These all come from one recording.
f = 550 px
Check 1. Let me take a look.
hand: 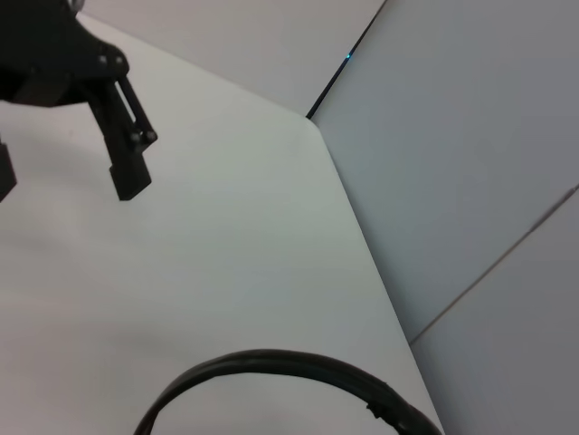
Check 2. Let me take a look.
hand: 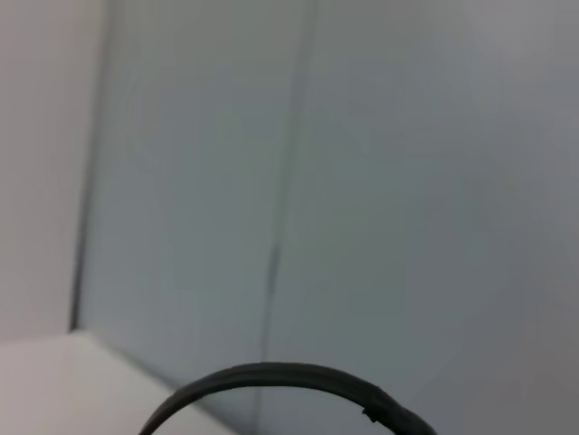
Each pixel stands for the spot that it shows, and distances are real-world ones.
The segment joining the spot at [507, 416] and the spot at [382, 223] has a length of 17.8 cm.
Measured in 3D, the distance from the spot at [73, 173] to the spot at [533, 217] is 64.8 cm.
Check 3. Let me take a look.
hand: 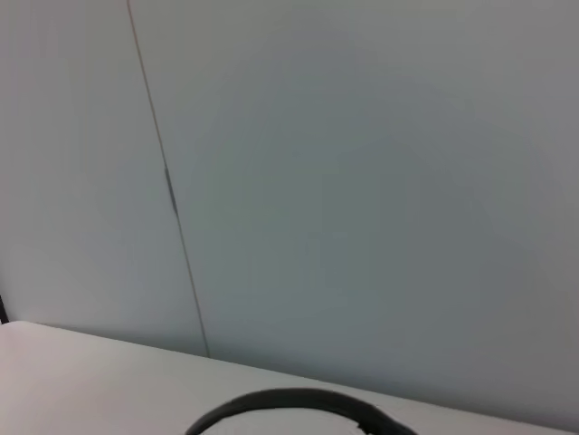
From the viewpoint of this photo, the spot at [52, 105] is 62.7 cm away.
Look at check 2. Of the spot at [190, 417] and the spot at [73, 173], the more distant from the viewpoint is the spot at [73, 173].
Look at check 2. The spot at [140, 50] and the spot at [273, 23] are 23.5 cm apart.
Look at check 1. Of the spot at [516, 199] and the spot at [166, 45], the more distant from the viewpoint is the spot at [166, 45].
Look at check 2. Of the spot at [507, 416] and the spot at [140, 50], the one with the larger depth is the spot at [140, 50].
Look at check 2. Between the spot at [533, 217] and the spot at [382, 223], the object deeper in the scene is the spot at [382, 223].
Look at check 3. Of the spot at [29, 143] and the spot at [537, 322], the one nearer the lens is the spot at [537, 322].
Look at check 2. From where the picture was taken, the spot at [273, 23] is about 56.2 cm away.
